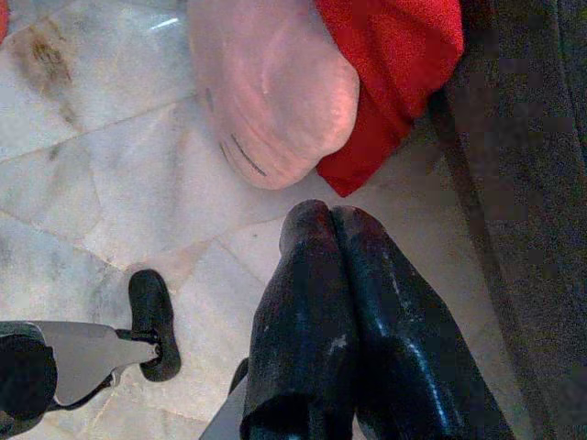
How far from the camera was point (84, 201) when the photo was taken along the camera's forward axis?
70.5cm

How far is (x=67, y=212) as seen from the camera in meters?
0.71

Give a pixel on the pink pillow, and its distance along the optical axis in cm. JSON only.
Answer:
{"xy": [271, 86], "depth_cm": 41.3}

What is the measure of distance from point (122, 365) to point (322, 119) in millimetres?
431

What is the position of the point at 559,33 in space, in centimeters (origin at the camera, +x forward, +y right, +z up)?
(24.1, 17.5, 11.9)

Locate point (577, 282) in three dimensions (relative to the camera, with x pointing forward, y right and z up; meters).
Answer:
(0.287, 0.223, -0.052)

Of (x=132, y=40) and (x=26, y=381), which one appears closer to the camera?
(x=26, y=381)

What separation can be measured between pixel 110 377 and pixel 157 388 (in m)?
0.20

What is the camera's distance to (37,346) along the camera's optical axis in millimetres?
370

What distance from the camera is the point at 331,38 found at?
0.35 m

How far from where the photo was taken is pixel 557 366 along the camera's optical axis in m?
0.34

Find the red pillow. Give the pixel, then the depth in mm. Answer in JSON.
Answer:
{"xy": [394, 55], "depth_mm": 306}

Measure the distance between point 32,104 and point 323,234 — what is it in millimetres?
875

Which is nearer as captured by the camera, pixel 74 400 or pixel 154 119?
pixel 74 400

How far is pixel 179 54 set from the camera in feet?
2.31

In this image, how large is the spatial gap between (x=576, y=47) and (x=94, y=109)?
75.0cm

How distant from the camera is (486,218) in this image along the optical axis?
0.39 meters

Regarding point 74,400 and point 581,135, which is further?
point 74,400

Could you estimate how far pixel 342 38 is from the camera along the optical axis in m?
0.33
